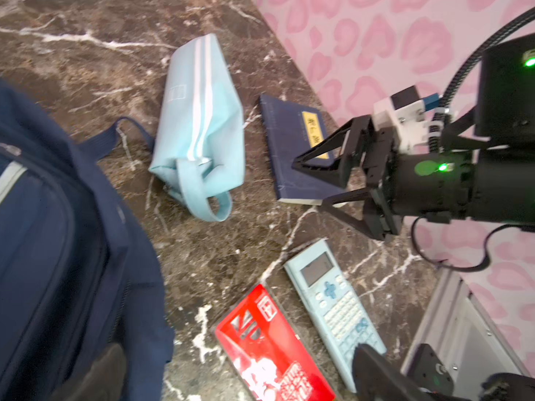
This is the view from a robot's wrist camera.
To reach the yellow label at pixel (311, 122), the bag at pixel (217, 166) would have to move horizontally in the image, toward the right.
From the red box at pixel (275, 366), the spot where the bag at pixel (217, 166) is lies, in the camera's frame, 6.3 cm left, 20.2 cm up and 0.7 cm forward.
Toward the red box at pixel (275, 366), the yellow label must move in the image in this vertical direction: down.
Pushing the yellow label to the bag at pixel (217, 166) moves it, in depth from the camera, closer
